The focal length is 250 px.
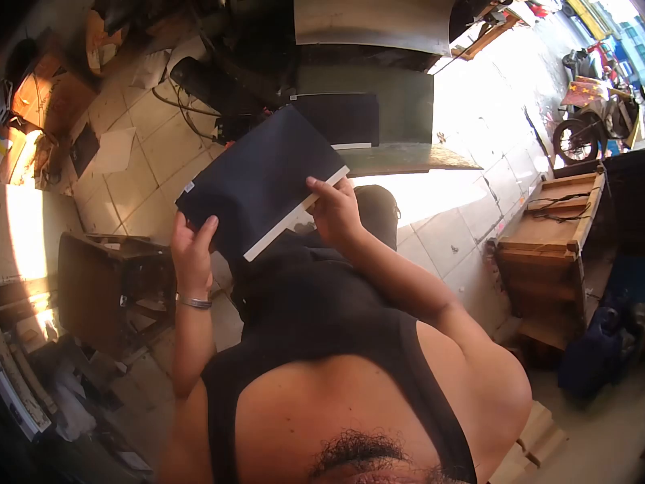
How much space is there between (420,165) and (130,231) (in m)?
1.213

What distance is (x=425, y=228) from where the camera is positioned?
3.659 ft

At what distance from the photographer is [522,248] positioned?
91.9 centimetres

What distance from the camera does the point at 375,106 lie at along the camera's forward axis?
0.604 m

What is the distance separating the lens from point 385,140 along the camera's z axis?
26.10 inches

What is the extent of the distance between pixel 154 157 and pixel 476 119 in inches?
66.14

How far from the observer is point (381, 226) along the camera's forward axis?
604mm

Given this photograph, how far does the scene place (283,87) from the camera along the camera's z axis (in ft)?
2.365

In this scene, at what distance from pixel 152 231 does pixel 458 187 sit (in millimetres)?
1511

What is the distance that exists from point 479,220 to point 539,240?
0.369m

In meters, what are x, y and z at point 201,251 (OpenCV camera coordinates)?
(-0.176, 0.014, 0.333)

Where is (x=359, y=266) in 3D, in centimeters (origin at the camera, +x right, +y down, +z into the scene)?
(5.8, 3.9, 39.6)

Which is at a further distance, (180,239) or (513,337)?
(513,337)

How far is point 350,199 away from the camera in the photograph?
0.382 meters

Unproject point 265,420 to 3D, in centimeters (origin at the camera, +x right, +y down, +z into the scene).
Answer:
(-4.7, 14.4, 16.0)

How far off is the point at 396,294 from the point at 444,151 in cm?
49.8

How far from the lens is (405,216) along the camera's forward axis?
1096mm

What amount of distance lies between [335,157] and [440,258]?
943mm

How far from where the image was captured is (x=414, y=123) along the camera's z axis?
25.96 inches
